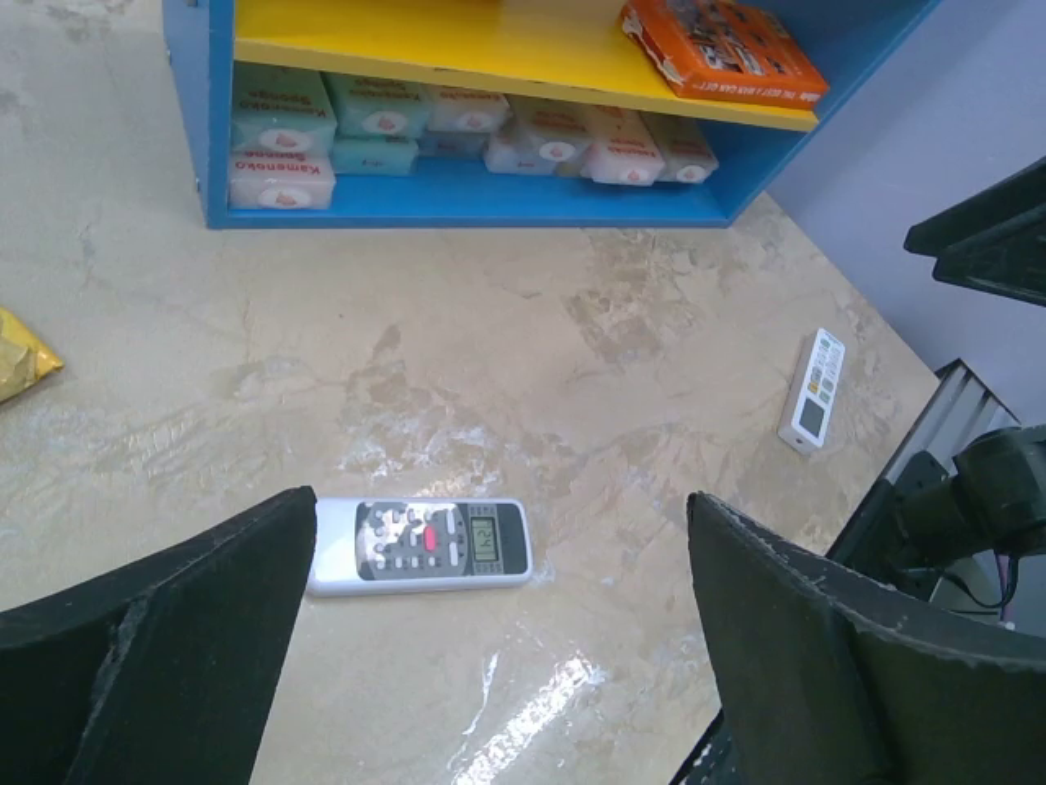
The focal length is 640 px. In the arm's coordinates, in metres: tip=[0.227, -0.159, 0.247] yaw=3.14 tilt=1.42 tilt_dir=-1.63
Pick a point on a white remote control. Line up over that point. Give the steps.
White remote control: pixel (379, 547)
Going straight down, the gripper lands at: (345, 671)
Error right in the picture ≈ 0.007 m
Error up in the picture ≈ 0.062 m
Picture right, in the arm's axes = (cos(yaw), sin(yaw)) = (cos(3.14), sin(3.14)) = (-1.000, 0.002)
Picture up, in the arm's axes = (-sin(yaw), cos(yaw)) = (-0.002, -1.000)
Move = error right × picture right + error up × picture up = 0.007 × (-1.000, 0.002) + 0.062 × (-0.002, -1.000) = (-0.007, -0.062) m
Goal = tip + move = (0.227, -0.159) + (-0.007, -0.062) = (0.220, -0.221) m
Distance to move = √((-0.007)² + (-0.062)²) = 0.062 m
Lined up already (within 0.02 m)? 0.062 ≥ 0.02, so no
